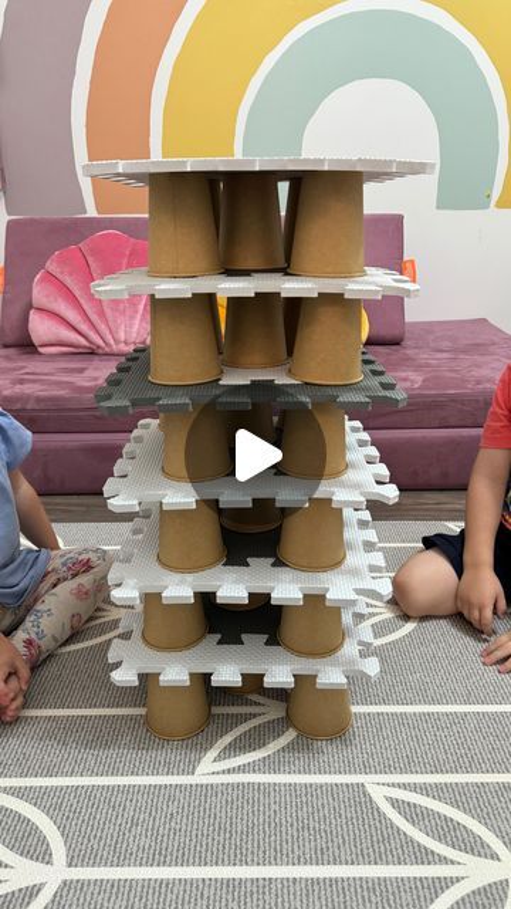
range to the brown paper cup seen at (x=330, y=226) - 1.0m
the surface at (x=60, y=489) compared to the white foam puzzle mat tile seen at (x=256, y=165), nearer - the white foam puzzle mat tile seen at (x=256, y=165)
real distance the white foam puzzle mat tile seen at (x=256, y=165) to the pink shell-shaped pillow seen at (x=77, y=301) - 0.9m
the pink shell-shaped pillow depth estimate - 1.8m
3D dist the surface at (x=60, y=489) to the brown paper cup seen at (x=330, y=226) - 0.8m
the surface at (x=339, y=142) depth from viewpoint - 2.0m
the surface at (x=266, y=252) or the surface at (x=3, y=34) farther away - the surface at (x=3, y=34)
